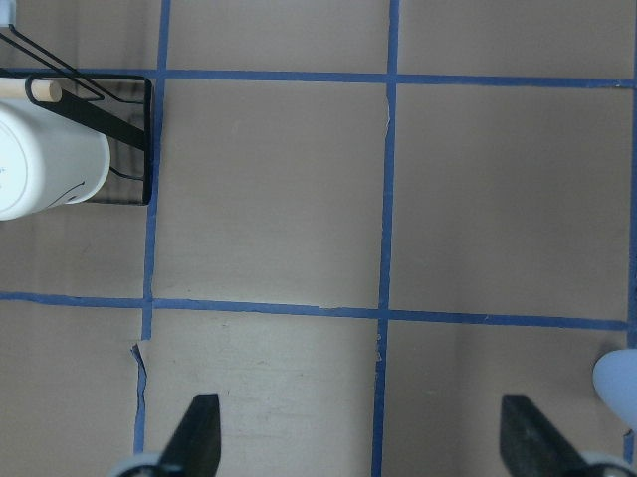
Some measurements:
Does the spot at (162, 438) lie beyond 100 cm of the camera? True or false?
False.

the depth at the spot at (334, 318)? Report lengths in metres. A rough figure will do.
~0.47 m.

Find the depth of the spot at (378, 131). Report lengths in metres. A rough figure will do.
~0.47 m.

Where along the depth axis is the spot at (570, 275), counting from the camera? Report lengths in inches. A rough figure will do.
~18 in.

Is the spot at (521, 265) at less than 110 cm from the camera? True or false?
True.

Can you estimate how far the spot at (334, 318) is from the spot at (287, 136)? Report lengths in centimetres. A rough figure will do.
~19 cm.

